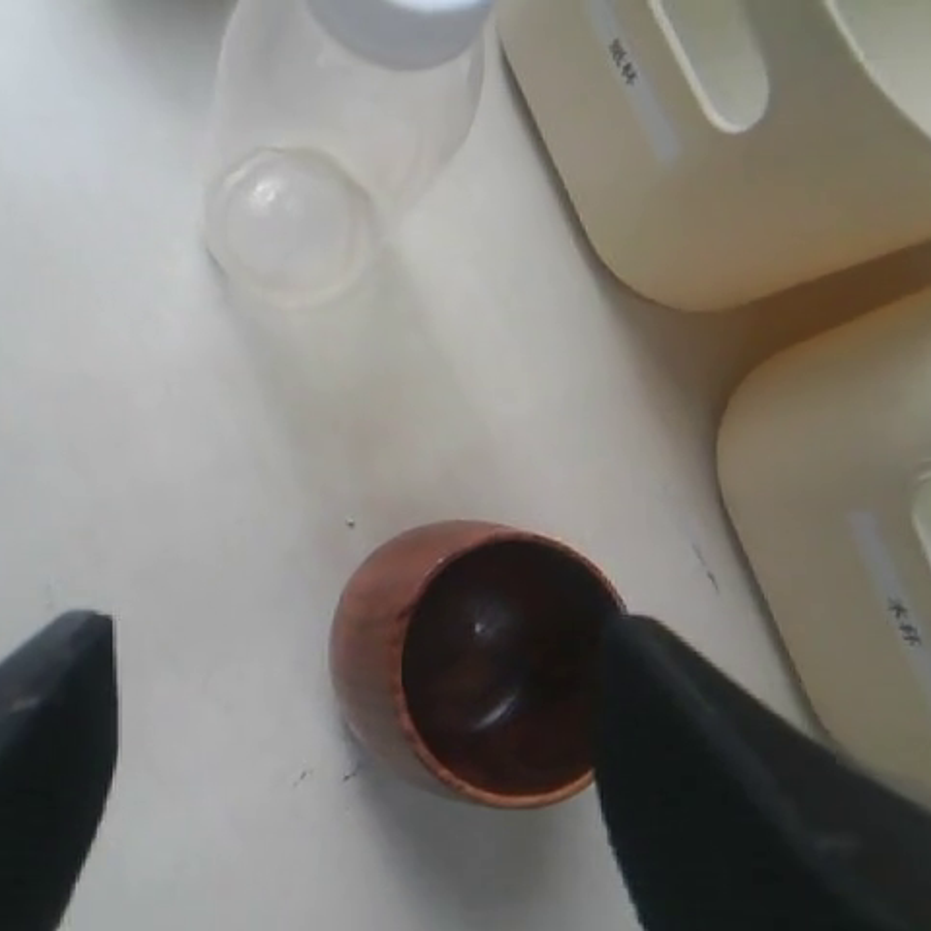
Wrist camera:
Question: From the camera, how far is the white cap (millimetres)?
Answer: Around 178 mm.

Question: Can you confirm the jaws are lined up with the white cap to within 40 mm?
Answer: No

